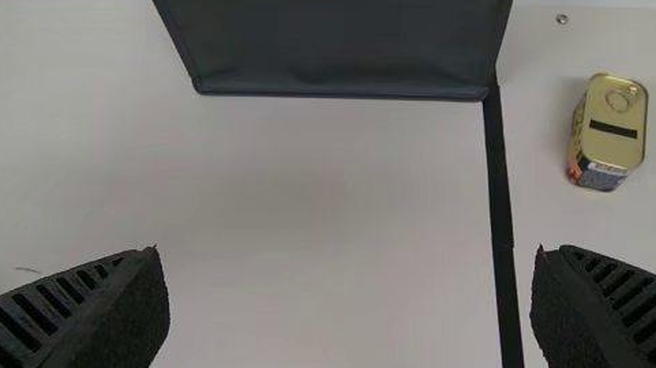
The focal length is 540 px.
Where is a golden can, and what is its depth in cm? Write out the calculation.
Location: (610, 119)
Edges: (601, 189), (615, 77)
Apparent size = √((615 − 601)² + (189 − 77)²) = 113 px
True size ≈ 10.7 cm
Depth = focal length × true size / apparent size = 540 × 10.7 / 113 = 51.1 cm
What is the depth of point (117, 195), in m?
0.49
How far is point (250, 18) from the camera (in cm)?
45.1
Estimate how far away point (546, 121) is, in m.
0.53
